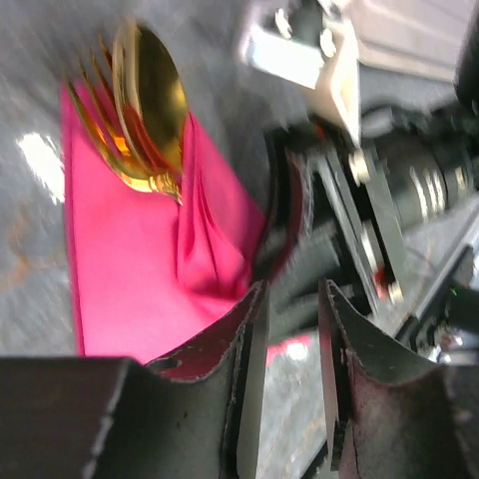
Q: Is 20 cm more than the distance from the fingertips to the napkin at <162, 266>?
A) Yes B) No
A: A
